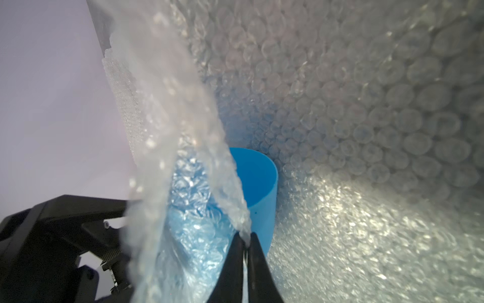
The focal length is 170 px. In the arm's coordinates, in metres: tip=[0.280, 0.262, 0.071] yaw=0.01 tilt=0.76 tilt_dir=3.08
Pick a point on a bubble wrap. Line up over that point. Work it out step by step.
Bubble wrap: at (340, 105)
Spot straight below the gripper: (266, 222)
Gap right in the picture ≈ 0.019 m
Gap up in the picture ≈ 0.067 m
Picture right, in the arm's axes = (cos(yaw), sin(yaw)) = (cos(0.01), sin(0.01)) = (1.000, 0.010)
Picture up, in the arm's axes = (-sin(yaw), cos(yaw)) = (-0.010, 1.000)
Move = gap right · picture right + gap up · picture up = 0.019 · (1.000, 0.010) + 0.067 · (-0.010, 1.000) = (0.018, 0.067) m
Target = tip + move = (0.280, 0.262) + (0.018, 0.067) = (0.298, 0.329) m
Length of the move = √(0.018² + 0.067²) = 0.069 m
Lined up before the move (within 0.02 m)? 0.069 ≥ 0.02, so no
